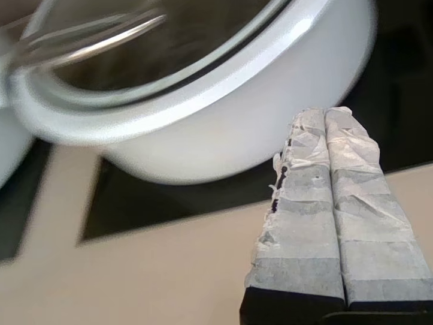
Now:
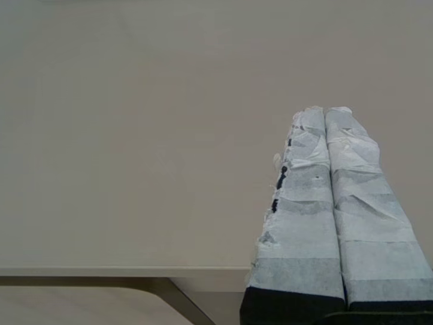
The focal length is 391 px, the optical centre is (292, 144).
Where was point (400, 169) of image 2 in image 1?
out of view
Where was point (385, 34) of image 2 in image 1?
out of view
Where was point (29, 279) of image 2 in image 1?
out of view
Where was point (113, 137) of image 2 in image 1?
out of view
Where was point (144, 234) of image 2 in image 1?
out of view
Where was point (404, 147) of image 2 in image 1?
out of view
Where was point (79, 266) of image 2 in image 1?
out of view
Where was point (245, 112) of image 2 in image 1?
out of view
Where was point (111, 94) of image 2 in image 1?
out of view
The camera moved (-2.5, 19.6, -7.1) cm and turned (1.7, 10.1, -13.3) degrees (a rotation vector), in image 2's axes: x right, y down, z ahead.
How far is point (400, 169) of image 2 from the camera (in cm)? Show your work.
In image 1: out of view, so can't triangulate
Estimated depth ≈ 26.4 cm
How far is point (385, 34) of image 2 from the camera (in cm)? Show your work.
In image 1: out of view, so can't triangulate
Estimated depth ≈ 34.1 cm
